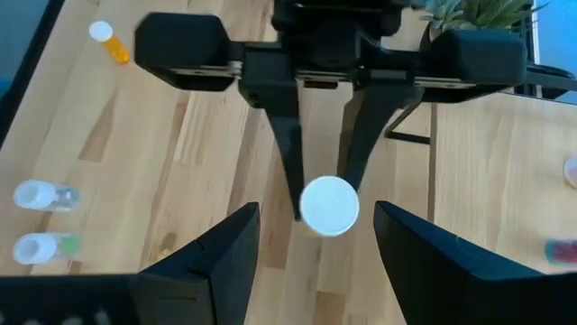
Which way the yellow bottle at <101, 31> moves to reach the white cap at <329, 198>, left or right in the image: right.
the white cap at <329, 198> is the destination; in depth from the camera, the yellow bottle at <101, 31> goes closer
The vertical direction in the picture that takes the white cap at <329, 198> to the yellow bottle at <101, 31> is up.
